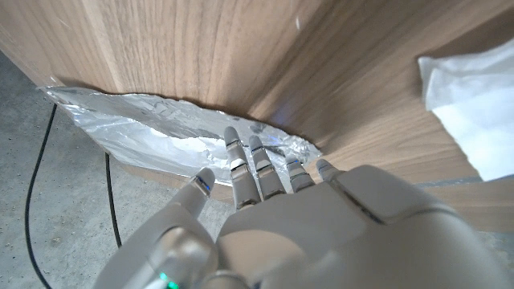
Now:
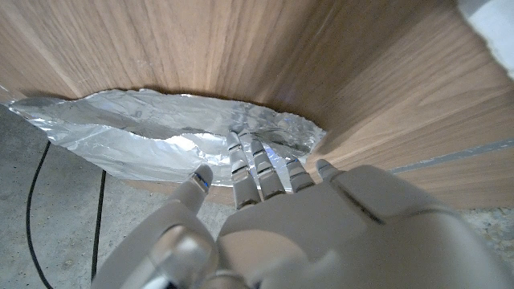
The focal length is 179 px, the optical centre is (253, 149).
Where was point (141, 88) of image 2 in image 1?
[181, 99]
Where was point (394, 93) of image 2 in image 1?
[381, 136]
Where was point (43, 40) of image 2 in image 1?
[117, 58]
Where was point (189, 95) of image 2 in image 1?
[222, 112]
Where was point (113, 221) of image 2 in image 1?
[106, 204]
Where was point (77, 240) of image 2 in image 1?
[68, 219]
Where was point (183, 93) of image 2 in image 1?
[217, 110]
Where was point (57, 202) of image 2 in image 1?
[50, 179]
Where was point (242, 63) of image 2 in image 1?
[273, 99]
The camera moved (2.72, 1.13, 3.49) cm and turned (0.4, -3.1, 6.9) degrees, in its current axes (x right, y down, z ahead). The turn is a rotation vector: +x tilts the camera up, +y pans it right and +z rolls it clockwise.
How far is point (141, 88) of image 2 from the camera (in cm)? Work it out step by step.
Same point in image 1: (181, 99)
Lens distortion: small, but non-square pixels can throw off triangulation
Depth by eye: about 14.6 cm
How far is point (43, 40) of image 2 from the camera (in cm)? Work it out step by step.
Same point in image 1: (117, 58)
Lens distortion: small, but non-square pixels can throw off triangulation
Depth by eye: about 11.7 cm
